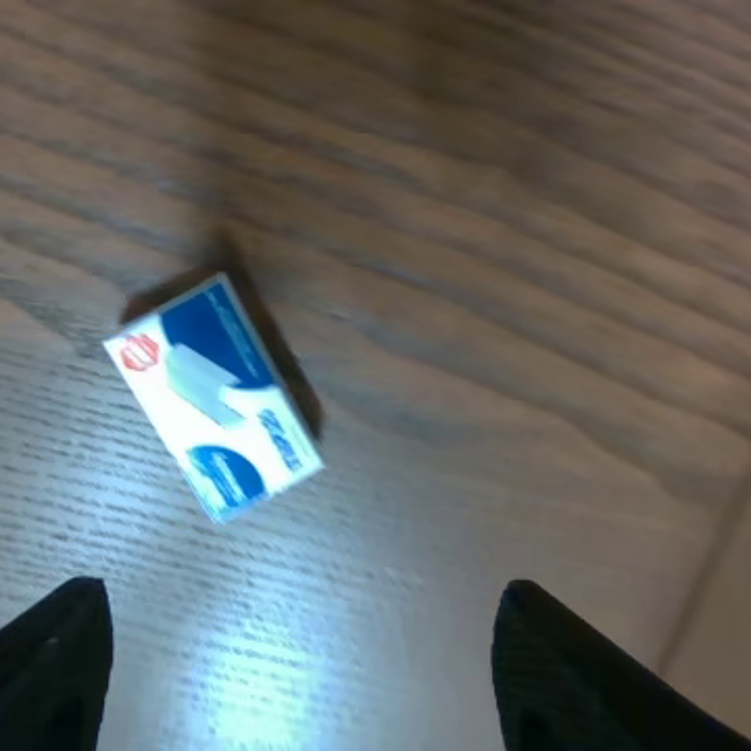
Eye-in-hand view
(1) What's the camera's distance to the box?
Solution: The camera is 15.4 centimeters from the box.
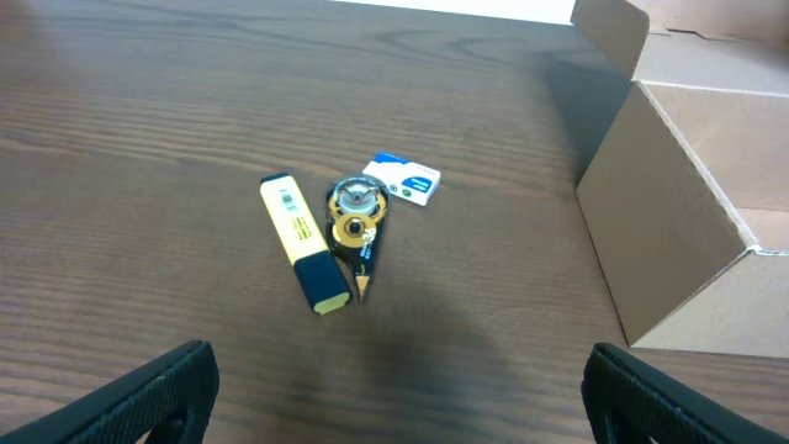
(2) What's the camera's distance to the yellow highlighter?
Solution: The camera is 23.5 centimeters from the yellow highlighter.
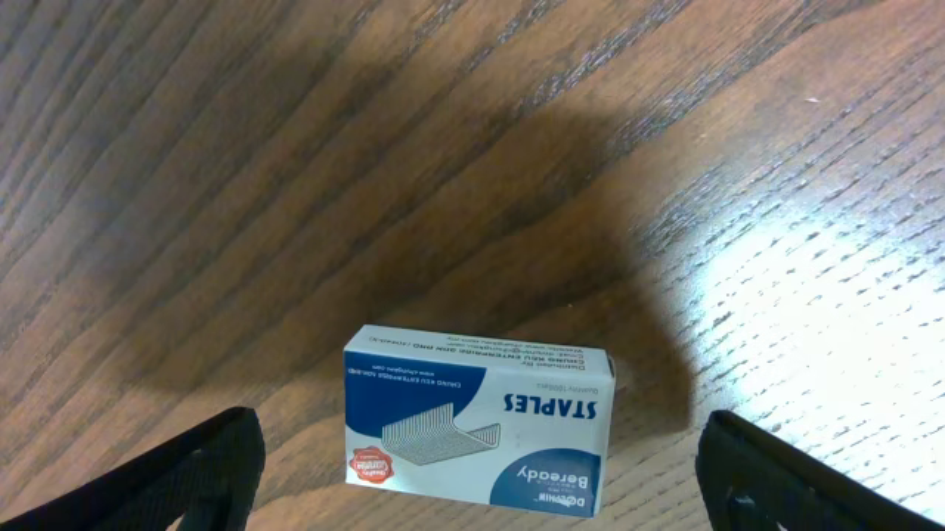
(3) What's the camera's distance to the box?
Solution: The camera is 9.0 centimeters from the box.
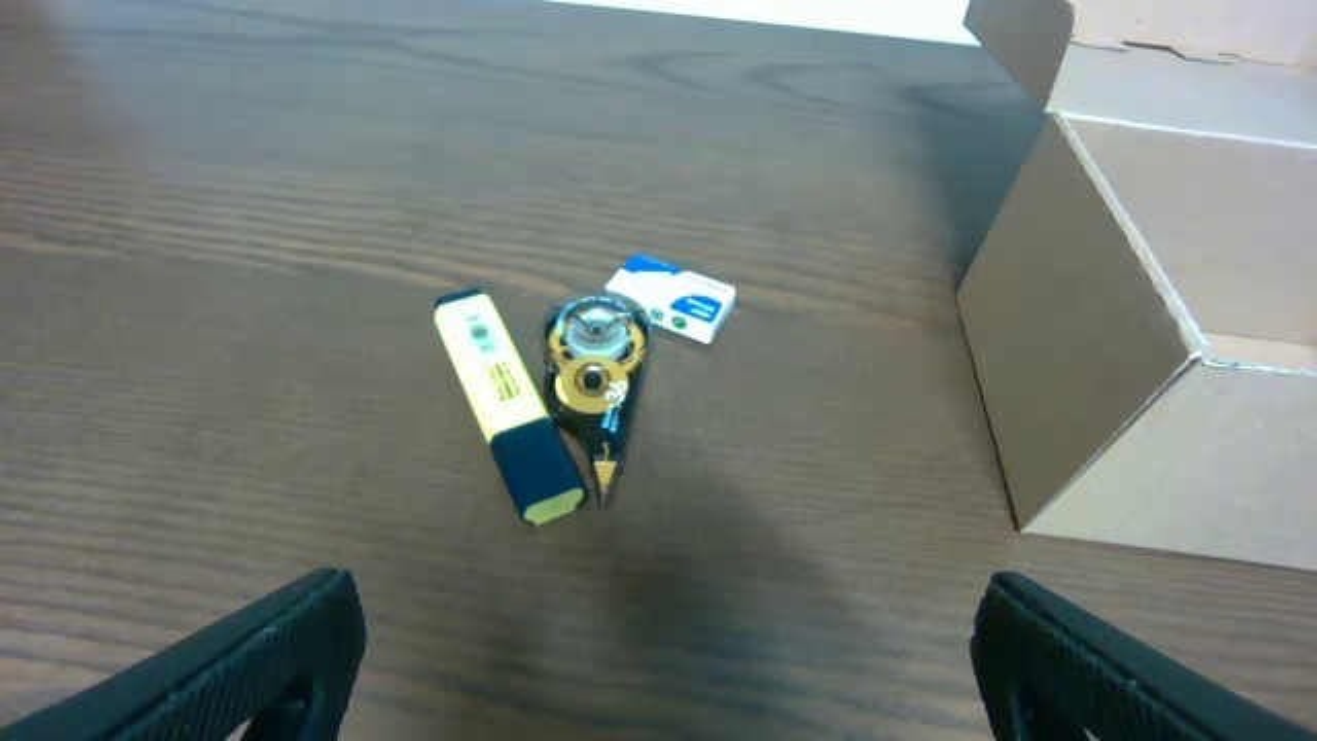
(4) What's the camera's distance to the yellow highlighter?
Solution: The camera is 23.5 centimeters from the yellow highlighter.
